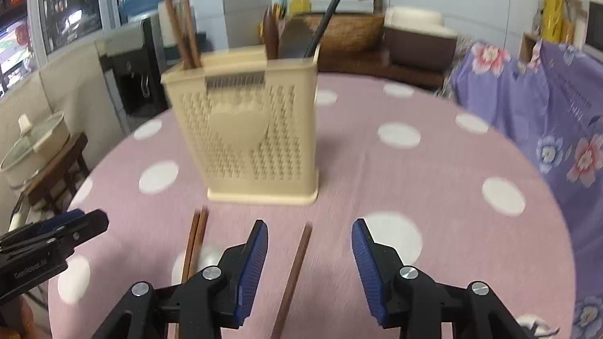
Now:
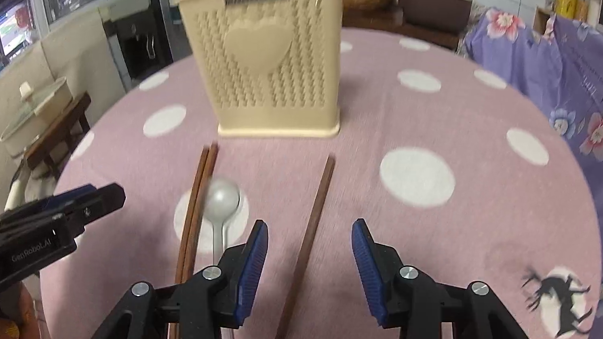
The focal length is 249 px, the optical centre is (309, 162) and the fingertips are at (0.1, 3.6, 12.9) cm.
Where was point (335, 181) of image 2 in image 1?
[311, 248]
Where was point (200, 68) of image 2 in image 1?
[187, 143]
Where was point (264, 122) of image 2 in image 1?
[248, 190]
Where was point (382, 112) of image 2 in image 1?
[360, 174]
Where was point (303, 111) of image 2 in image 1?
[282, 183]
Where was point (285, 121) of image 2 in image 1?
[267, 190]
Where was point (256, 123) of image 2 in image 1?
[241, 190]
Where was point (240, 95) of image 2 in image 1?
[226, 167]
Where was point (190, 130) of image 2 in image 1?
[182, 191]
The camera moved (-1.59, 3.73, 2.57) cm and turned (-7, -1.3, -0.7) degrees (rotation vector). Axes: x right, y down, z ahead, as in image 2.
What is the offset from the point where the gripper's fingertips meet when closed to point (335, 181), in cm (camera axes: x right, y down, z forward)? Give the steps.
Same point in image 1: (311, 248)
Lens distortion: too large to triangulate
Estimated depth ~ 20.7 cm
Right of the camera = (x - centre x) * depth / focal length = (335 - 309) * 20.7 / 249 = 2.2 cm
Down from the camera = (y - centre y) * depth / focal length = (181 - 162) * 20.7 / 249 = 1.6 cm
Offset = (right, down, depth) - fingertips = (2.2, 1.6, 20.7) - (0.1, 3.6, 12.9) = (2.1, -2.0, 7.8) cm
Between the fingers? no
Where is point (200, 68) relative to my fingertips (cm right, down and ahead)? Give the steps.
Same point in image 1: (187, 143)
Lens distortion: too large to triangulate
Estimated depth ~ 20.5 cm
Right of the camera ~ -10.2 cm
Down from the camera ~ -8.8 cm
Offset = (right, down, depth) - fingertips = (-10.2, -8.8, 20.5) - (0.1, 3.6, 12.9) = (-10.3, -12.4, 7.6) cm
Between the fingers? no
